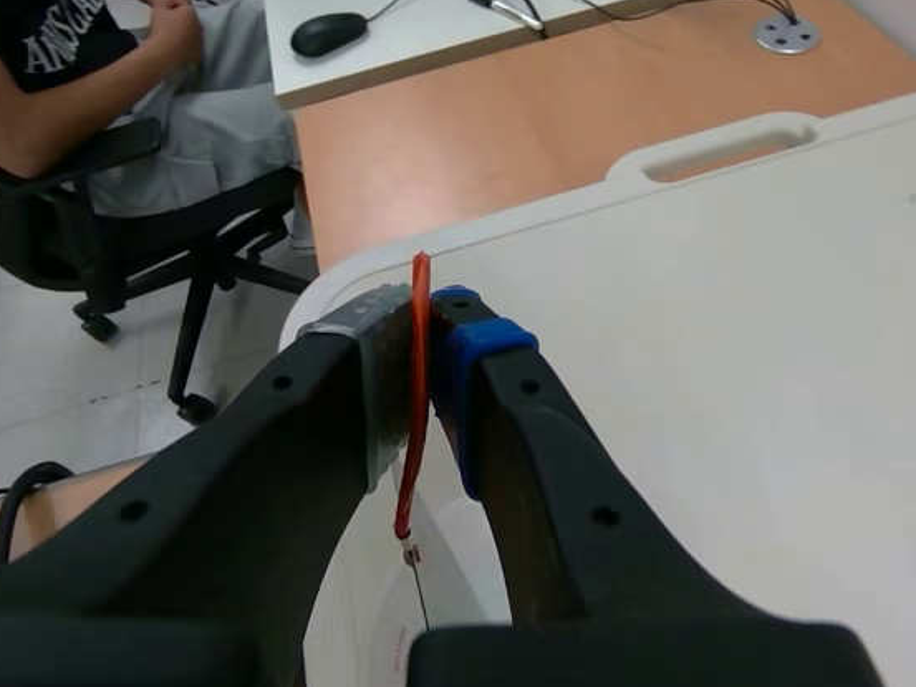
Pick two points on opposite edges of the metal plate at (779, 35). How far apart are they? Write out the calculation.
Actual size ≈ 7.3 cm
Edge pixels: (756, 34), (820, 34)
Size in pixels = 820 − 756 = 64 px
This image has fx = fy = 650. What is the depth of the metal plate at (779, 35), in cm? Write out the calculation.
Distance from the camera = focal length × actual size ÷ size in pixels = 650 × 7.3 ÷ 64 = 74.1 cm
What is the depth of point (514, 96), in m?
0.767
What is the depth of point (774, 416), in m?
0.288
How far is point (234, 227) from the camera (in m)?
1.465
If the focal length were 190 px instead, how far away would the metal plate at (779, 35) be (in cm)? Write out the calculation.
Distance from the camera = focal length × actual size ÷ size in pixels = 190 × 7.3 ÷ 64 = 21.7 cm
